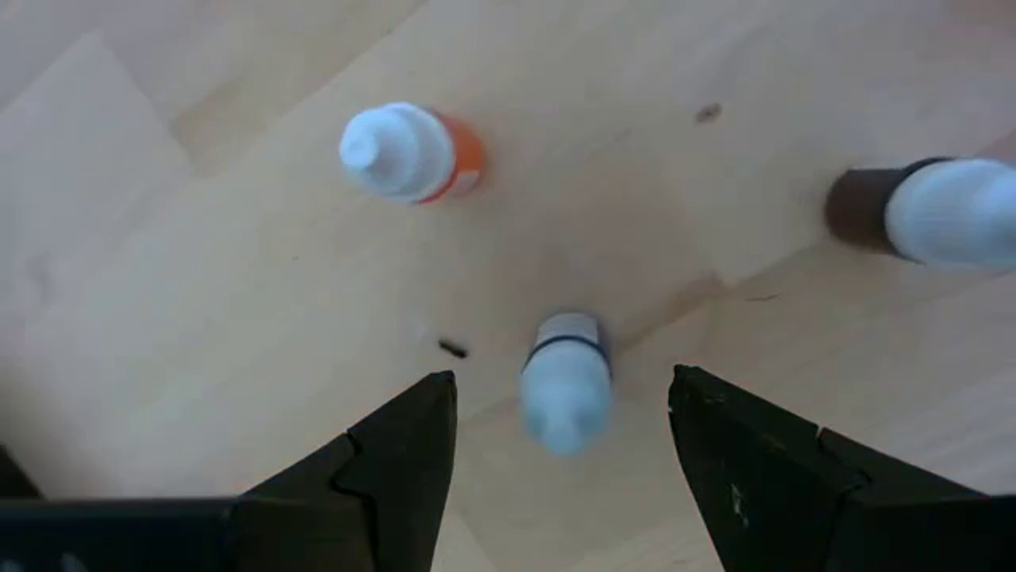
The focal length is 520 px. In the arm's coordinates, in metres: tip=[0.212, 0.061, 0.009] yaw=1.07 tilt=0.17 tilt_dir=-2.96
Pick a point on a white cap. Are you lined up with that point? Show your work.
White cap: pixel (397, 148)
Spot straight below the gripper: (559, 381)
Gap right in the image ≈ -0.026 m
Gap up in the image ≈ 0.047 m
Image right, in the arm's axes = (cos(yaw), sin(yaw)) = (cos(1.07), sin(1.07)) = (0.480, 0.877)
Image up, in the arm's axes = (-sin(yaw), cos(yaw)) = (-0.877, 0.480)
Move = gap right × image right + gap up × image up = -0.026 × (0.480, 0.877) + 0.047 × (-0.877, 0.480) = (-0.054, 0.000) m
Target = tip + move = (0.212, 0.061) + (-0.054, 0.000) = (0.158, 0.061) m
Distance to move = √((-0.054)² + 0.000²) = 0.054 m
Lined up (within 0.02 m)? 0.054 ≥ 0.02, so no
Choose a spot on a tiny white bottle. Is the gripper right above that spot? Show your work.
Tiny white bottle: pixel (565, 372)
Spot straight below the gripper: (559, 381)
Gap right in the image ≈ 0.001 m
Gap up in the image ≈ 0.009 m
Image right, in the arm's axes = (cos(yaw), sin(yaw)) = (cos(1.07), sin(1.07)) = (0.480, 0.877)
Image up, in the arm's axes = (-sin(yaw), cos(yaw)) = (-0.877, 0.480)
Move = gap right × image right + gap up × image up = 0.001 × (0.480, 0.877) + 0.009 × (-0.877, 0.480) = (-0.007, 0.005) m
Target = tip + move = (0.212, 0.061) + (-0.007, 0.005) = (0.205, 0.066) m
Distance to move = √((-0.007)² + 0.005²) = 0.009 m
Lined up (within 0.02 m)? 0.009 < 0.02, so yes
